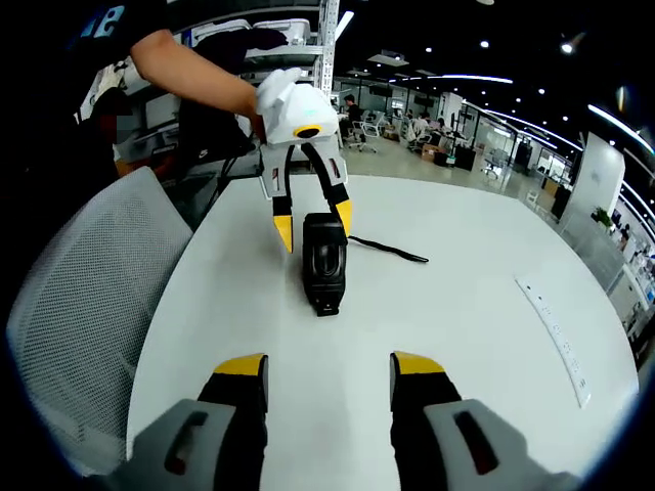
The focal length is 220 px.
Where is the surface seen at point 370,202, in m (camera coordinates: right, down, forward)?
(0.088, -0.107, 0.463)

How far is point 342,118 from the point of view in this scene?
3.730 m

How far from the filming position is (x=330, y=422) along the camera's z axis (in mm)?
142

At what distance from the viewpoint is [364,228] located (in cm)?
37.6

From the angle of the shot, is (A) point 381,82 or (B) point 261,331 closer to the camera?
(B) point 261,331

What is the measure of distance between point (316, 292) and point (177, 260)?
25.5 centimetres

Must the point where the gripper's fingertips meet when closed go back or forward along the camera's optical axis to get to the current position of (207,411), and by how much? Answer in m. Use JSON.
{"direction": "back", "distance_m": 0.076}

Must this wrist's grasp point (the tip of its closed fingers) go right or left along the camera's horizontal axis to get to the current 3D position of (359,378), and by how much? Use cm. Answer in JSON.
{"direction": "right", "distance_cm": 2.3}

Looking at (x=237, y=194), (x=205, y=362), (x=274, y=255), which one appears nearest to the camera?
(x=205, y=362)

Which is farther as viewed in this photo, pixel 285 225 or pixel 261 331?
pixel 285 225

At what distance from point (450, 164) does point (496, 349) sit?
4.858 metres

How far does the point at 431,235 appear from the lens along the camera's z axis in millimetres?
375

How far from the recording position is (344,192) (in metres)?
0.259

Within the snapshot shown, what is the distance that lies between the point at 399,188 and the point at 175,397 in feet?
2.011

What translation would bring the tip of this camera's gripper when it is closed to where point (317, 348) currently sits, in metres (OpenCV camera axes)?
(-0.017, 0.036, 0.076)

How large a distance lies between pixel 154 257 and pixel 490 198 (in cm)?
93.0

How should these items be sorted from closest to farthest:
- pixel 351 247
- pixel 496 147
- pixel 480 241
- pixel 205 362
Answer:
pixel 205 362 < pixel 351 247 < pixel 480 241 < pixel 496 147

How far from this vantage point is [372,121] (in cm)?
423.4

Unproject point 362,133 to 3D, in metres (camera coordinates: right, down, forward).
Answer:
(0.665, -2.453, 4.030)

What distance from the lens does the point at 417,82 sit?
420.2 centimetres

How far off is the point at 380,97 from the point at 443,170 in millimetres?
2849

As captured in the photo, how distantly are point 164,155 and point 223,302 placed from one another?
1.342 metres

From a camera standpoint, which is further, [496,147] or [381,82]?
[381,82]

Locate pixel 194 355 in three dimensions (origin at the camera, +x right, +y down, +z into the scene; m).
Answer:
(-0.142, 0.109, 0.174)

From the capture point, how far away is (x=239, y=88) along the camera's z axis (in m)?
0.199

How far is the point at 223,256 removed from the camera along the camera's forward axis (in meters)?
0.297

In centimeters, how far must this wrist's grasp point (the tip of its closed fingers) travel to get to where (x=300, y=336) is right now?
9.6
